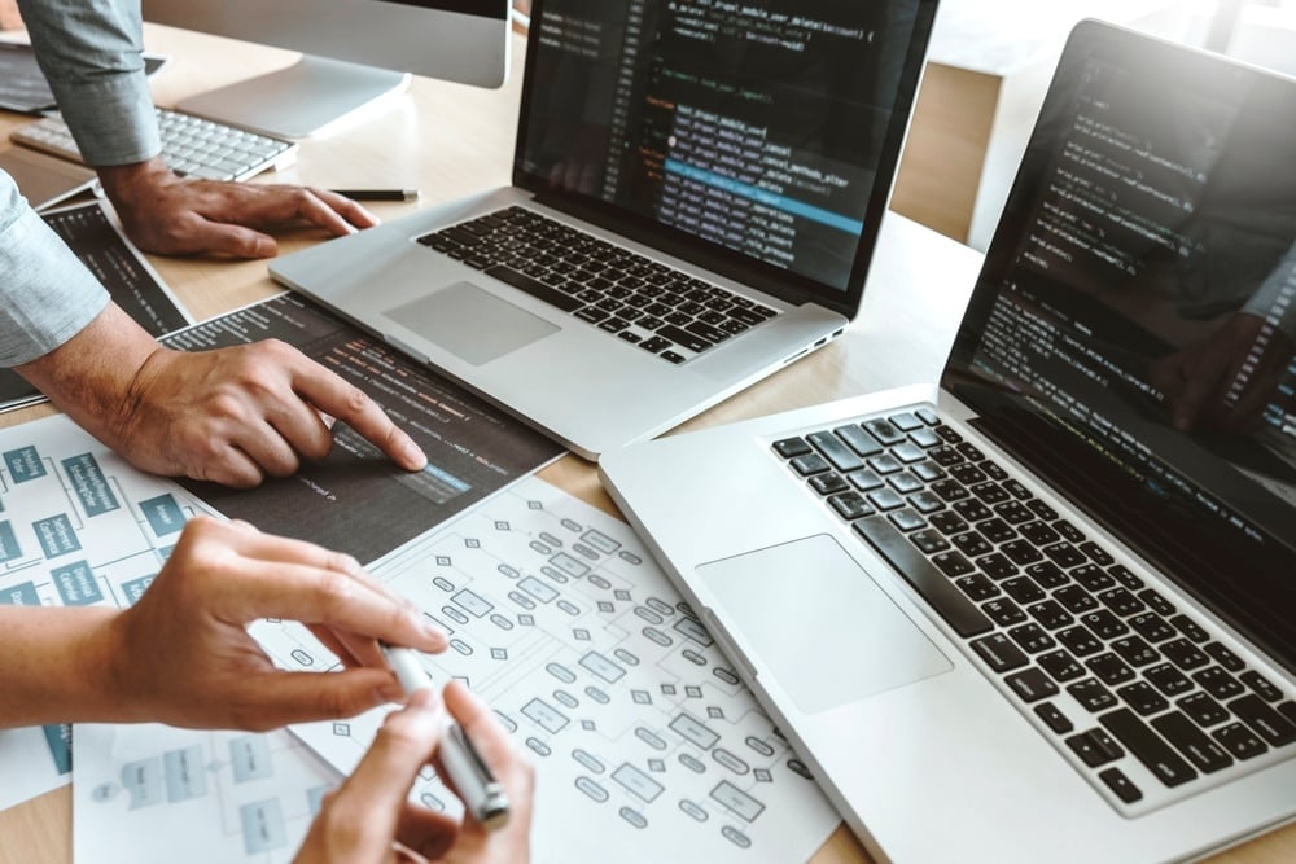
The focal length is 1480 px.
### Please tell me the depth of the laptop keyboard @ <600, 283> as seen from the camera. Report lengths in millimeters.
1019 mm

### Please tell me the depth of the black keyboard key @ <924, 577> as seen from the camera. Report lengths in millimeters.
759 mm

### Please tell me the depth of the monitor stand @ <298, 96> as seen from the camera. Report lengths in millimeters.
1344 mm

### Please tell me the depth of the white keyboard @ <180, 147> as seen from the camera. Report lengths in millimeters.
1233 mm

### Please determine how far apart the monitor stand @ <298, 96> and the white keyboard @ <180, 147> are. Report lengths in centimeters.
14.8 cm

